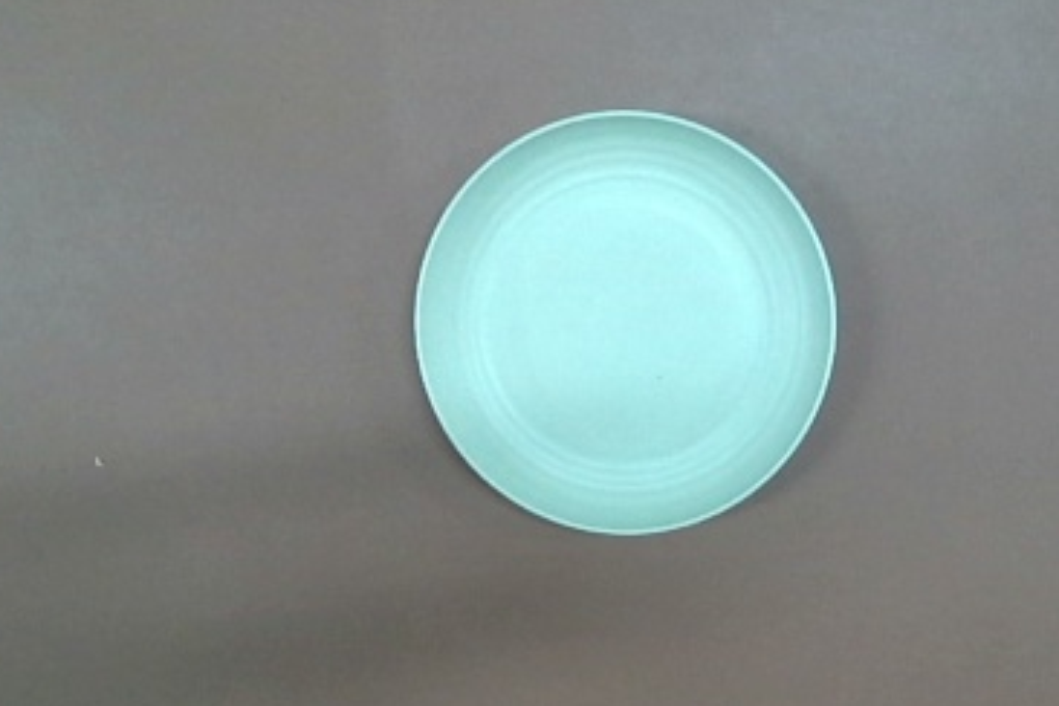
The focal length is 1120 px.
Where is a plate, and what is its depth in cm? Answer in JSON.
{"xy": [629, 302], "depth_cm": 60.7}
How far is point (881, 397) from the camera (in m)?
0.618
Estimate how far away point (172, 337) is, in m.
0.624
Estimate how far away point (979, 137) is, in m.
0.587
